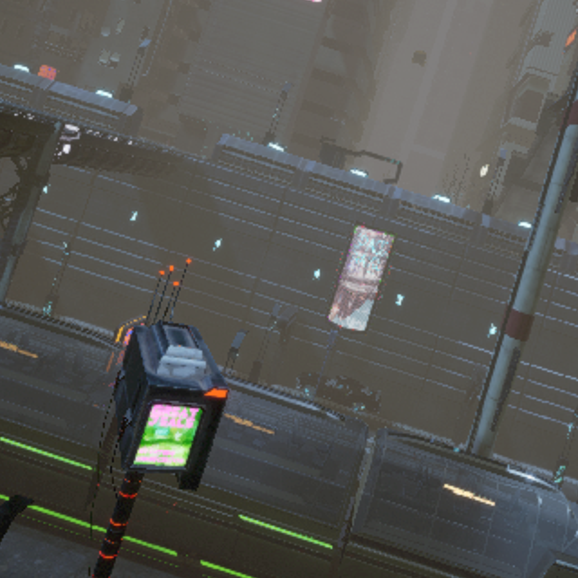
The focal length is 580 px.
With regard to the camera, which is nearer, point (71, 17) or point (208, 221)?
point (208, 221)

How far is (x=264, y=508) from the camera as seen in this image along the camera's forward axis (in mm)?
20994

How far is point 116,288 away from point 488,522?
27.1 meters

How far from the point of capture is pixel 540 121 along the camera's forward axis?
104ft

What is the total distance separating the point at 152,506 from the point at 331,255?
19103 mm

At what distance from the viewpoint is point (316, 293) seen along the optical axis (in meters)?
37.7

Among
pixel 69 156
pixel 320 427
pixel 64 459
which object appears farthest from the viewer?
pixel 320 427

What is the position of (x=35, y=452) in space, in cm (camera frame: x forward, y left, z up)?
(2219, 796, -501)

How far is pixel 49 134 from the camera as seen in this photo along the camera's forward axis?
83.3 ft

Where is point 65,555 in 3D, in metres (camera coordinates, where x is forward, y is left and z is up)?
(22.07, 6.74, -8.15)

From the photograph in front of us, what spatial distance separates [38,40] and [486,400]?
47144mm

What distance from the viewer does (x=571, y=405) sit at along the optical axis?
35.3 m

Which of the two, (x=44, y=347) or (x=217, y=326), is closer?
(x=44, y=347)

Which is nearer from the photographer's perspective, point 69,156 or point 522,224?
point 69,156

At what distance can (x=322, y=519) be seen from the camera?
73.3 ft

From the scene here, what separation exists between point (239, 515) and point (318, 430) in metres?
12.8

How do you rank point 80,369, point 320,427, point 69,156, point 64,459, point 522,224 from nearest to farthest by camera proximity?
point 64,459, point 80,369, point 69,156, point 320,427, point 522,224

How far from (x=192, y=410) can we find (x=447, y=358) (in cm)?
2969

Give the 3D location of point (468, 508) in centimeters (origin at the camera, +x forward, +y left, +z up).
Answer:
(2021, -618, -719)

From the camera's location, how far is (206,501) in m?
21.3

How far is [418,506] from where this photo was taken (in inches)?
796

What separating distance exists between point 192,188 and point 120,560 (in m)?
22.1

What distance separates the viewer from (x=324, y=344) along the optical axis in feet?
124
